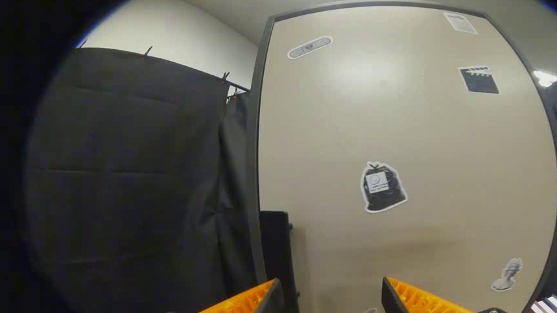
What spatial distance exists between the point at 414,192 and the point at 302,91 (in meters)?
0.18

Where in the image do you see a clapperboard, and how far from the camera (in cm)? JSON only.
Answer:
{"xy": [478, 80], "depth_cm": 13.3}

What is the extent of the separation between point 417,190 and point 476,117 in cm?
11.2

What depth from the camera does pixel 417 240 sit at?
0.15m

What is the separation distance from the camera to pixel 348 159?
7.69 inches

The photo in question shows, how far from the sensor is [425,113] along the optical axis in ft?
0.54

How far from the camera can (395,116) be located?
178mm

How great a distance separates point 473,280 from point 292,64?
36.6 cm

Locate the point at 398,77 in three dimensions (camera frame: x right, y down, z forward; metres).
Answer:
(0.119, -0.104, 0.182)

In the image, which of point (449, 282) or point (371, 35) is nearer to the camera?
point (449, 282)

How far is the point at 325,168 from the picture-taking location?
20.5 cm

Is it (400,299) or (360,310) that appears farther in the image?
(360,310)

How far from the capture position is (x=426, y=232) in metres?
0.14

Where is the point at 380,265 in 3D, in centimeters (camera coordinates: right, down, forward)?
(9.7, 12.3, 16.1)

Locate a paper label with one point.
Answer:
(461, 22)

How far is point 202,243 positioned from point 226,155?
19.12 inches

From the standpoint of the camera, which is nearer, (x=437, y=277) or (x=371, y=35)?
(x=437, y=277)

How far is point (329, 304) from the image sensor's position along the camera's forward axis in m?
0.18

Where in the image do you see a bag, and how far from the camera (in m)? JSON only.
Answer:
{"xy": [382, 187], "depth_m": 0.174}

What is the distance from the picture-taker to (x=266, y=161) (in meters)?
0.24
